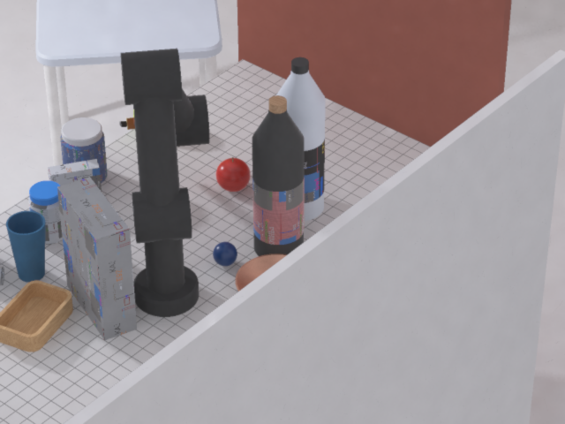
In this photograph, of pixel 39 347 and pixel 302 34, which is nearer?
pixel 39 347

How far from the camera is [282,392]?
9.121 feet

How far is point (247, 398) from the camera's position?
270.4cm

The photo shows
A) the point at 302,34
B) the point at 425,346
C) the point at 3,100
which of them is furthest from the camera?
the point at 3,100

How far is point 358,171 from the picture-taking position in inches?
131.67

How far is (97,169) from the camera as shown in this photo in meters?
3.232

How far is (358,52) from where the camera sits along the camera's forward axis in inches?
134.29

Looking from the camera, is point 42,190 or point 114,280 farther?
point 42,190

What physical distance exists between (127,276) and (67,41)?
1456 mm

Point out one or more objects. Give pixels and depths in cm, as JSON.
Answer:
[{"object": "tray", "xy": [34, 315], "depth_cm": 302.4}, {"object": "jar", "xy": [47, 208], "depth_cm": 312.5}]

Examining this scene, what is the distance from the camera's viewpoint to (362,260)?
9.219ft

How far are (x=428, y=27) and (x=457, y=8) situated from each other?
0.290 ft

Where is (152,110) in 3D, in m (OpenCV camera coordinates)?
(-0.207, -0.161, 2.868)

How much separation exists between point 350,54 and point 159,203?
67.3 cm

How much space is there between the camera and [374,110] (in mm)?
3460

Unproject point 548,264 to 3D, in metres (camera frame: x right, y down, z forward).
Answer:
(0.639, 0.126, 4.321)

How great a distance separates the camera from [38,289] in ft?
10.016

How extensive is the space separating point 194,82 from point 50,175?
176.7cm
